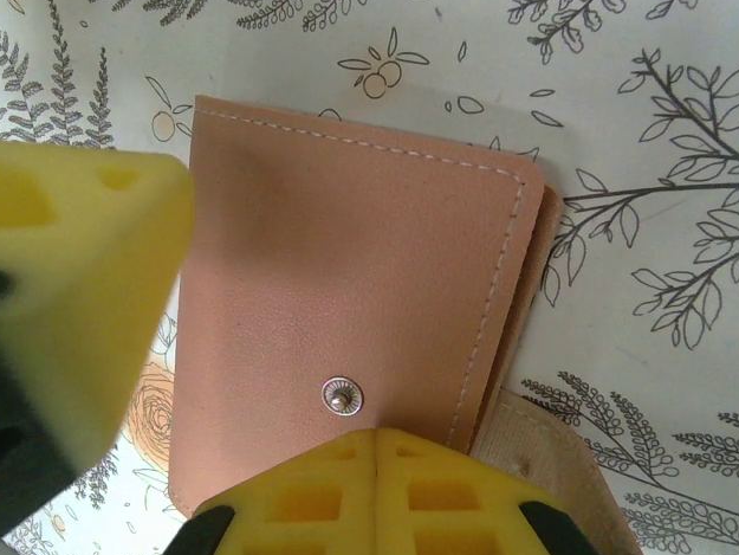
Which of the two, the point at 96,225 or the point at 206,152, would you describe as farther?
the point at 206,152

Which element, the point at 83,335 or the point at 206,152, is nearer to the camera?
the point at 83,335

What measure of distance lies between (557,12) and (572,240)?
0.038 meters

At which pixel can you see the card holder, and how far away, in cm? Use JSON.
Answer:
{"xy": [344, 256], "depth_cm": 8.9}

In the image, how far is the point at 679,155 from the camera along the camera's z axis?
7.2 cm

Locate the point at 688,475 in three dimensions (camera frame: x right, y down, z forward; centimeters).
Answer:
(5.6, 3.5, 8.1)

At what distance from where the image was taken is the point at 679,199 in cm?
7.4

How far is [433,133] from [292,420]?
6.8 centimetres

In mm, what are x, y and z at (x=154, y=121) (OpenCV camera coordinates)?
(-58, -42, 124)

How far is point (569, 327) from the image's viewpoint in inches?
3.35

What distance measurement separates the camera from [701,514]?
8.1 cm

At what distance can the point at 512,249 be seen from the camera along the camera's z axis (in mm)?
78

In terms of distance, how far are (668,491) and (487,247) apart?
5.6cm

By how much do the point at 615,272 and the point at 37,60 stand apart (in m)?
0.172

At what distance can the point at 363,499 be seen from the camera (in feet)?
0.213

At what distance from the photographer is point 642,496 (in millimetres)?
85

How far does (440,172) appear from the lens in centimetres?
7.9

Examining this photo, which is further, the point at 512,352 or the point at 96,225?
the point at 512,352
